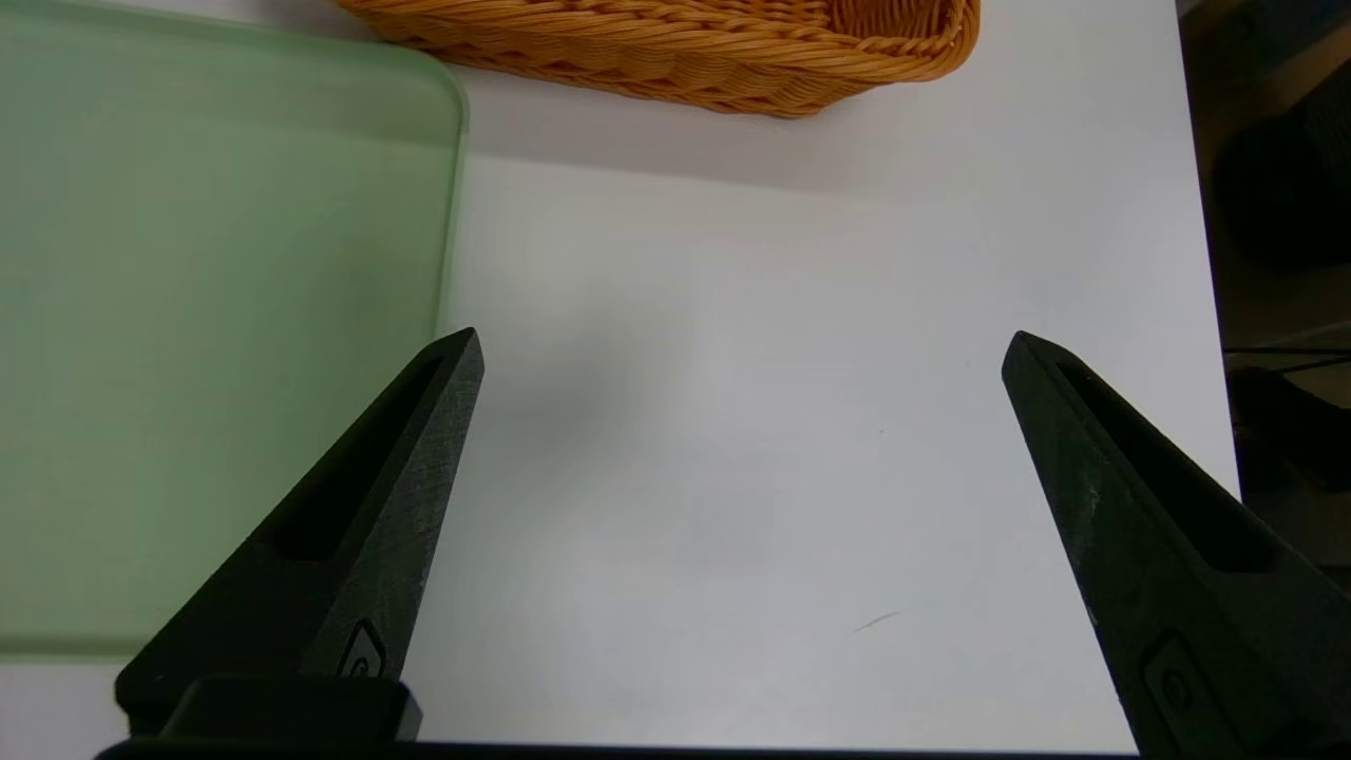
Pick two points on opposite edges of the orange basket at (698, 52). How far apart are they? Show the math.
True size ≈ 23.6 cm
Edge pixels: (441, 59), (966, 59)
Apparent size = 966 - 441 = 525 px
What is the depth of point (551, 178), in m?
0.327
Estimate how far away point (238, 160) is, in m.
0.302
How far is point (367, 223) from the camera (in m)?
0.305
